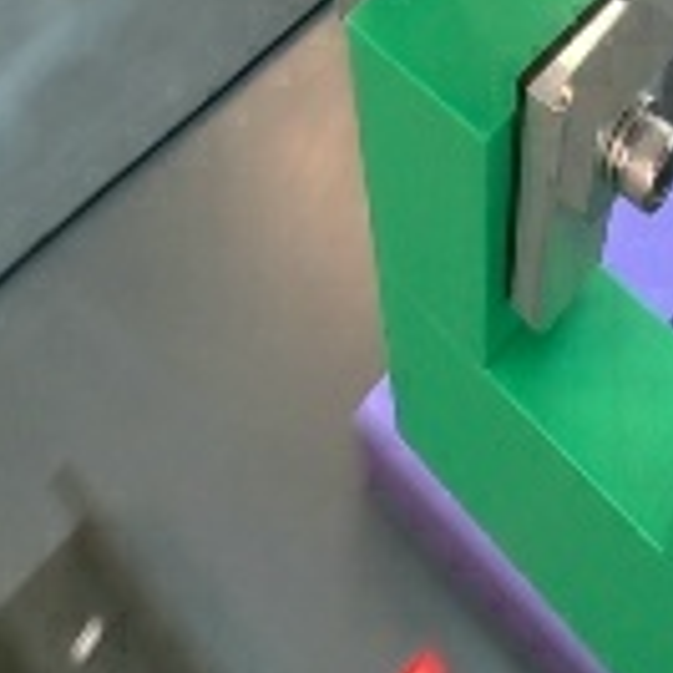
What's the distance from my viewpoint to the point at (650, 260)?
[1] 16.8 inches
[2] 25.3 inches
1
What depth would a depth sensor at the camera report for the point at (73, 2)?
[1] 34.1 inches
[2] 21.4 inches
2
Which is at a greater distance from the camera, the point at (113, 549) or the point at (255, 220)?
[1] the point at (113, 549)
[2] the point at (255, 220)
2
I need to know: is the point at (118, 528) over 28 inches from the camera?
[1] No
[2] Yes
1
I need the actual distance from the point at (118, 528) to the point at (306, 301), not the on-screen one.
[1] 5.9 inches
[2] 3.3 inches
1
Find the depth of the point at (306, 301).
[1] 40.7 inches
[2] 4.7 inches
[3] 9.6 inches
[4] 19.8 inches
4
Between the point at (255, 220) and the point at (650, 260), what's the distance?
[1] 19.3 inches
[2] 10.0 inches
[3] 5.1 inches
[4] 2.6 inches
2
